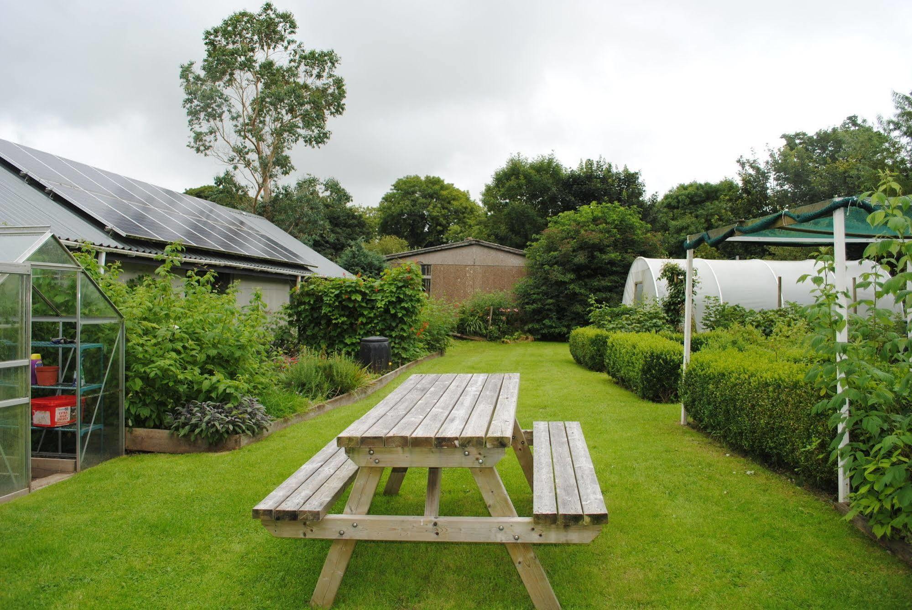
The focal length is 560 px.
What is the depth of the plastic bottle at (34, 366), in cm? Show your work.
Edges: (36, 353), (36, 385)
Physical span ≈ 30.3 cm
Span in the image = 385 − 353 = 32 px
Depth = focal length × physical span / span in the image = 560 × 30.3 / 32 = 530.2 cm
